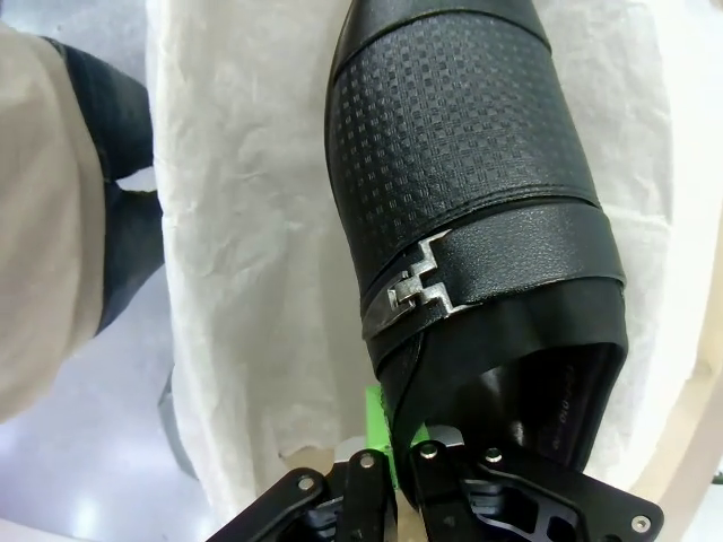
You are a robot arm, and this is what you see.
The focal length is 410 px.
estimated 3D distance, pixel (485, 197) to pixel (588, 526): 0.083 metres
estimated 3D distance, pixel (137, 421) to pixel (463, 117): 1.451 metres
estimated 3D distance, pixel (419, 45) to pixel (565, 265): 0.074 metres
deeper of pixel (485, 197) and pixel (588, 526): pixel (485, 197)
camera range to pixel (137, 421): 1.196 metres
